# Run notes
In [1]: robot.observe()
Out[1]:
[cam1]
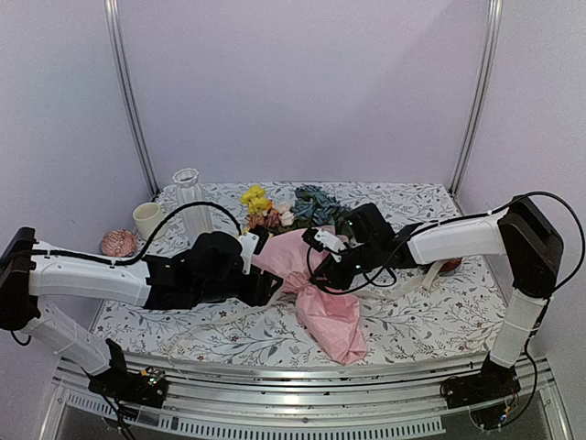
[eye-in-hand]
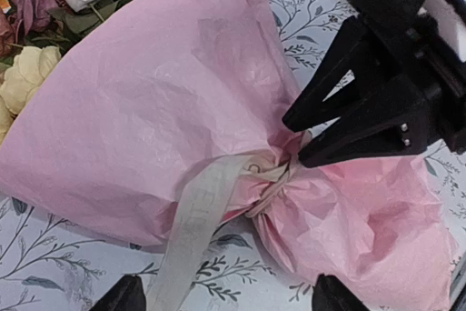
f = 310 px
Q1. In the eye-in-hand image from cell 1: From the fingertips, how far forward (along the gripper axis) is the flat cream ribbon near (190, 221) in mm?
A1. About 63 millimeters

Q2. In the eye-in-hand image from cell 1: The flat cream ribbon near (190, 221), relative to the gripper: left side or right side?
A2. Left

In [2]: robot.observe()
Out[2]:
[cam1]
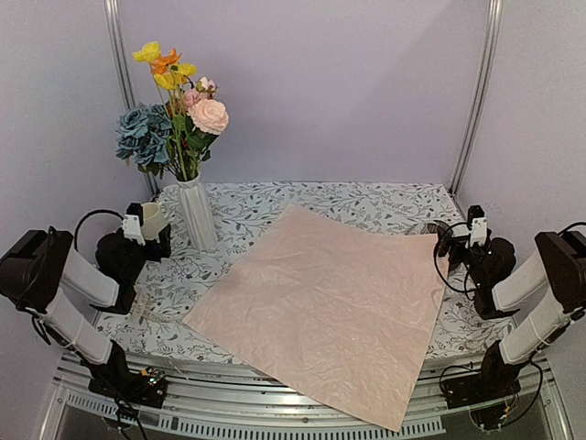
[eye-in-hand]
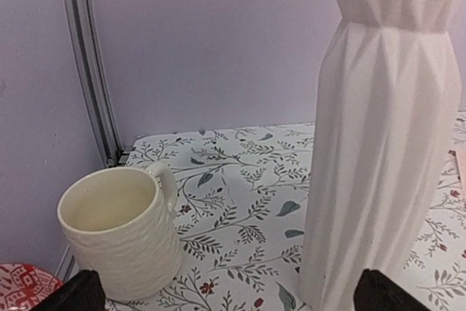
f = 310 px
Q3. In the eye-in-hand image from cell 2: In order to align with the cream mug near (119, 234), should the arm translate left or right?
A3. Left

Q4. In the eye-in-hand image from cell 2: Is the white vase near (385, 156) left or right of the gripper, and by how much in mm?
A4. 72 millimeters to the right

